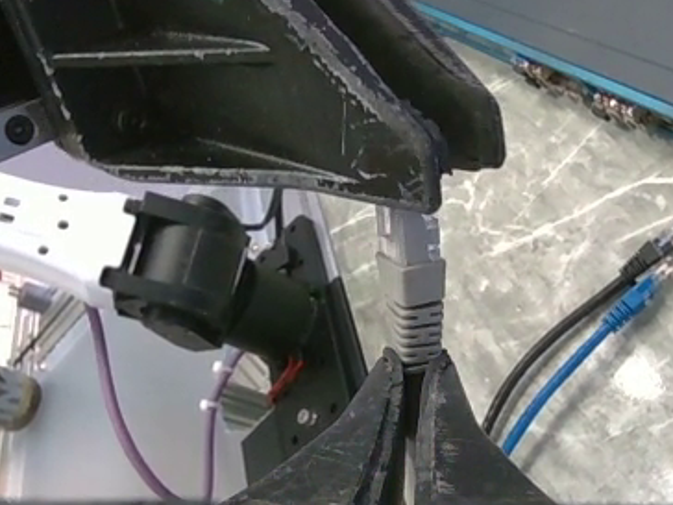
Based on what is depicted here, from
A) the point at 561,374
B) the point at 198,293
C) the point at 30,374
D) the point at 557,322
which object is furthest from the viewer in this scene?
the point at 30,374

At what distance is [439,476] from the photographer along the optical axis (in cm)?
8.4

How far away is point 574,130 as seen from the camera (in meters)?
0.43

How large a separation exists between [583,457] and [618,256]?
10.8 centimetres

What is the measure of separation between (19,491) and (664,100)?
32.02 inches

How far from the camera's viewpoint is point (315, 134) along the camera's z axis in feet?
0.42

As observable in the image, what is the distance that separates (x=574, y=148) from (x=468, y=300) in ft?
0.37

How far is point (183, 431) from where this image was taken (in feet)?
2.10

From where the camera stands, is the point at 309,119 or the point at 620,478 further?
the point at 620,478

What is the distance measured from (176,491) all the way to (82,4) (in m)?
0.53

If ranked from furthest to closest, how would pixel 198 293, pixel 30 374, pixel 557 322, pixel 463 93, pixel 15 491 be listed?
pixel 30 374
pixel 15 491
pixel 198 293
pixel 557 322
pixel 463 93

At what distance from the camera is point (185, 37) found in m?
0.14

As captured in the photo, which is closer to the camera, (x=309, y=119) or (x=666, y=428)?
(x=309, y=119)

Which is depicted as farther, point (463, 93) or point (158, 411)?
point (158, 411)

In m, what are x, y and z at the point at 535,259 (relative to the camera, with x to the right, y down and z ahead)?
(0.116, 0.004, 0.416)

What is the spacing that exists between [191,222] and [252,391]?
16.8 centimetres

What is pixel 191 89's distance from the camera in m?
0.15

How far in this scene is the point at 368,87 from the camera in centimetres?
11.3

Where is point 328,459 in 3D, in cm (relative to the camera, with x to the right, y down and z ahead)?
(-0.1, 2.6, 9.2)

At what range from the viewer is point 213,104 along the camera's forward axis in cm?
14.6

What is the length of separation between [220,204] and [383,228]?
0.36 metres

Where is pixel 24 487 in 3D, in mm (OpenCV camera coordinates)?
(-345, 263, 854)

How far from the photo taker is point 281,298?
51.8cm
